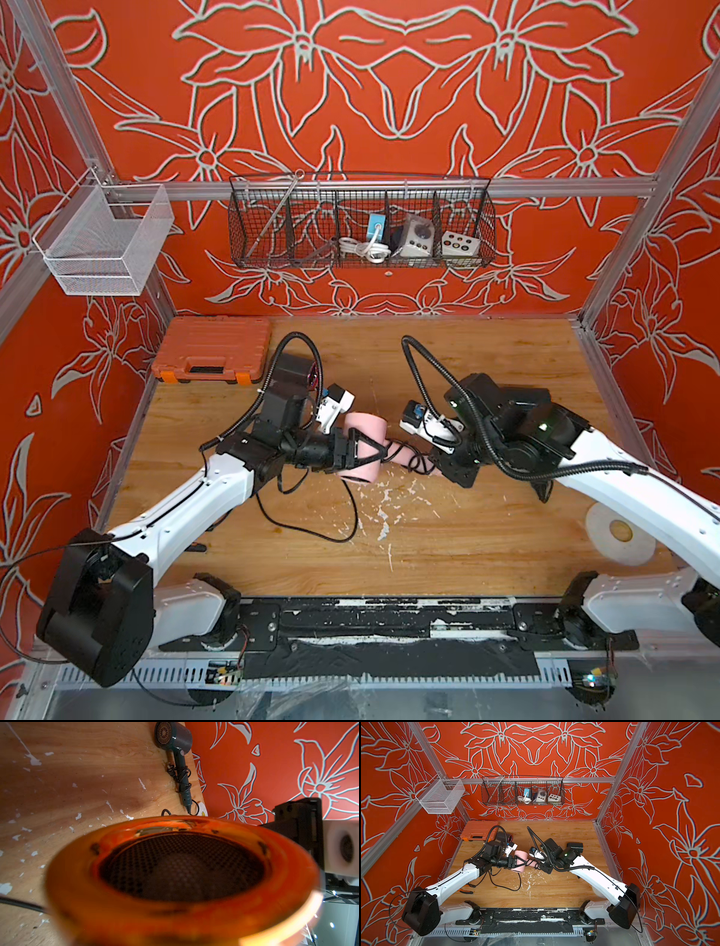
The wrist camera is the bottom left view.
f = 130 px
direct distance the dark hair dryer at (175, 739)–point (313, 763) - 0.540 m
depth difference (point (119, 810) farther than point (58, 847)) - 0.080 m
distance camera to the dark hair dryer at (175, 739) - 0.348 m
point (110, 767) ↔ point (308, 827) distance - 0.320 m
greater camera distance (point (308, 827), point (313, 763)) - point (313, 763)
